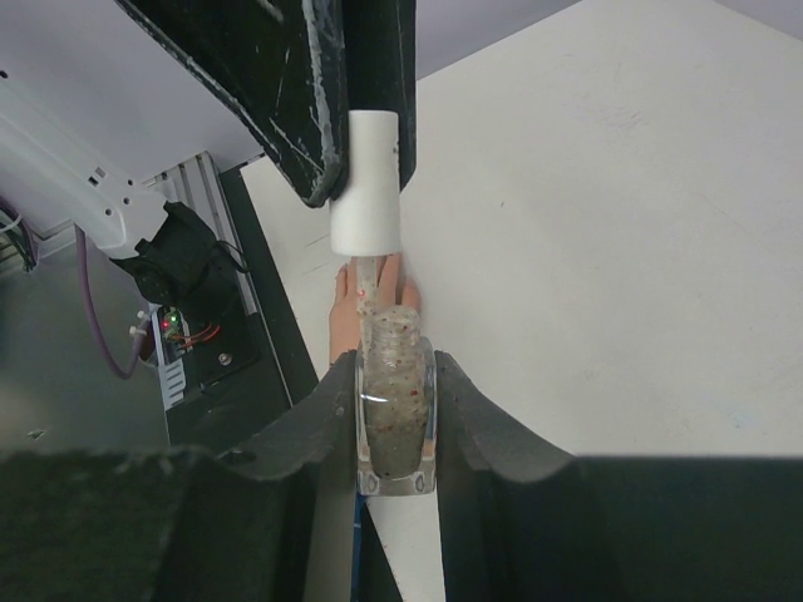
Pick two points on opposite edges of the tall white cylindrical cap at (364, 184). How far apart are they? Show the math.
True size ~ 2.9 cm
Edge pixels: (362, 110), (366, 254)
Apparent size = sqrt((366 - 362)**2 + (254 - 110)**2) = 144 px
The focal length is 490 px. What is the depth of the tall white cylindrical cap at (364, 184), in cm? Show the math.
Depth = focal length * true size / apparent size = 490 * 2.9 / 144 = 9.9 cm
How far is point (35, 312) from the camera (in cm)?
65.1
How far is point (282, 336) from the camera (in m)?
0.543
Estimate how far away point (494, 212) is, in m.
0.564
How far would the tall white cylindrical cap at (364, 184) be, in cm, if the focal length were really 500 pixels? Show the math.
Depth = focal length * true size / apparent size = 500 * 2.9 / 144 = 10.1 cm
